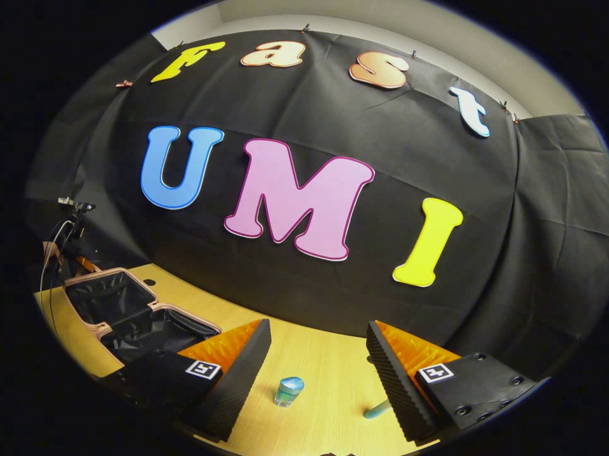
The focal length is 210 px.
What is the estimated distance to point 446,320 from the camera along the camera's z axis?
55.6 centimetres

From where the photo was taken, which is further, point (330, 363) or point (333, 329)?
point (333, 329)

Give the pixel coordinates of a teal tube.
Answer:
(377, 410)

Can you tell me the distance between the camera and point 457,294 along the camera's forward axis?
1.761 ft

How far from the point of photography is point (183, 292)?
656 mm

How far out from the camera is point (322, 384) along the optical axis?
1.236ft

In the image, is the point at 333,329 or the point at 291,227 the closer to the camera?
the point at 291,227

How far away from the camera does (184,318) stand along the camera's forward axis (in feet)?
1.453

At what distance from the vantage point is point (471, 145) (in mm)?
481

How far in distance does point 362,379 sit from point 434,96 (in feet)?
3.602

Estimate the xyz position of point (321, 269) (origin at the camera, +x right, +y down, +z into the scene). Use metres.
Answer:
(0.050, 0.136, 0.575)

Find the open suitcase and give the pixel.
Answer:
(131, 310)

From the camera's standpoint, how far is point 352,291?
1.910 ft

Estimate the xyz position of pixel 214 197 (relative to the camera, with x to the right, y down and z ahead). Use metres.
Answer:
(-0.268, -0.102, 0.558)

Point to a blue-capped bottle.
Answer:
(288, 390)

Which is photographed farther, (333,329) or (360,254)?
(333,329)

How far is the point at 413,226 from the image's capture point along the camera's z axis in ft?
1.728

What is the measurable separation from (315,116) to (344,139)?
12.1 centimetres

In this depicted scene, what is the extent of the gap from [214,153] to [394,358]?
64.8 centimetres

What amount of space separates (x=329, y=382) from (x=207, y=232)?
2.010ft
